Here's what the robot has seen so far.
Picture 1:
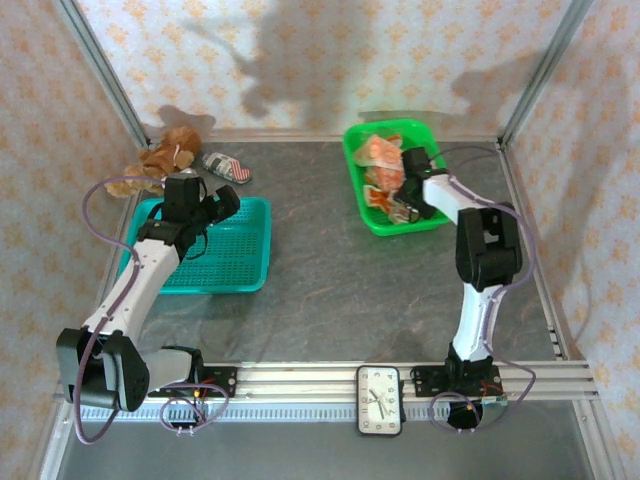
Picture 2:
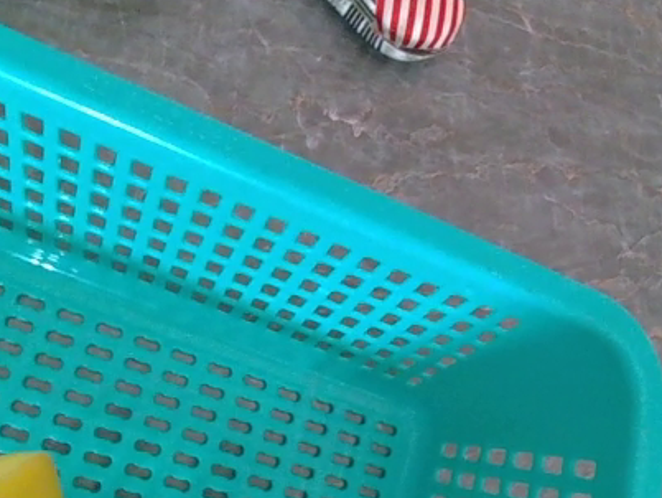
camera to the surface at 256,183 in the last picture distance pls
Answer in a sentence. The surface at 256,183 in the last picture is at a depth of 18.2 cm.
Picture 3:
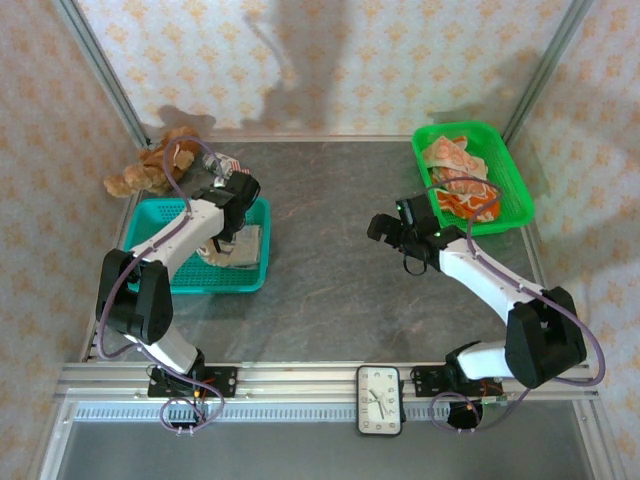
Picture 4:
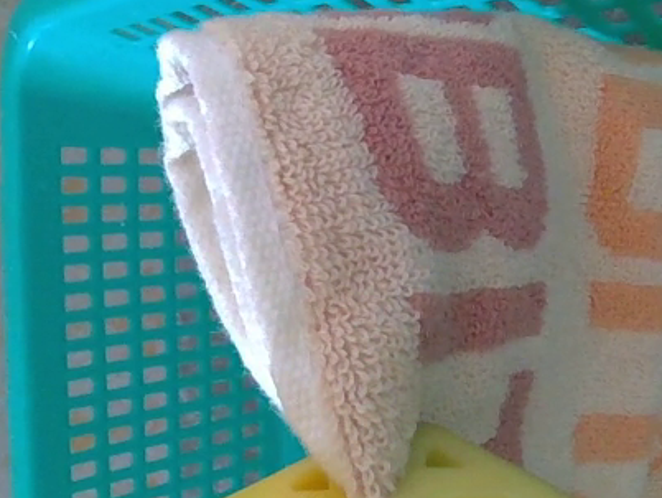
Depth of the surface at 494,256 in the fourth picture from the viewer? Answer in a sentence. The estimated depth of the surface at 494,256 in the fourth picture from the camera is 9.8 cm.
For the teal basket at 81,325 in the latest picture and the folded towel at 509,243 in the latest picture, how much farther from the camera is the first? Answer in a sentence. Along the optical axis, the teal basket at 81,325 in the latest picture lies beyond the folded towel at 509,243 in the latest picture by 14.3 cm.
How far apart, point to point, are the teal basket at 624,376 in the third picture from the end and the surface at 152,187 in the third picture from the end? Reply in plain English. Straight-line distance, the teal basket at 624,376 in the third picture from the end to the surface at 152,187 in the third picture from the end: 15.8 cm.
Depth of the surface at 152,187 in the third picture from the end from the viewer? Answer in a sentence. The surface at 152,187 in the third picture from the end has a depth from the camera of 19.5 cm.
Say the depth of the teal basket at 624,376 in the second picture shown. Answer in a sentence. The teal basket at 624,376 in the second picture shown appears at a camera distance of 20.3 cm.
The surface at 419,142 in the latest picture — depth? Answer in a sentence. The surface at 419,142 in the latest picture is at a depth of 8.7 cm.
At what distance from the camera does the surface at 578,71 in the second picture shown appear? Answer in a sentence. The camera is separated from the surface at 578,71 in the second picture shown by 37.5 cm.
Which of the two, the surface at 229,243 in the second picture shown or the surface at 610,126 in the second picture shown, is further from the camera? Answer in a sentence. Of the surface at 229,243 in the second picture shown and the surface at 610,126 in the second picture shown, the more remote from the camera is the surface at 610,126 in the second picture shown.
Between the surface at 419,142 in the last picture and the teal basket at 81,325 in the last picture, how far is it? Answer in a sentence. The straight-line distance between the teal basket at 81,325 in the last picture and the surface at 419,142 in the last picture is 19.1 cm.
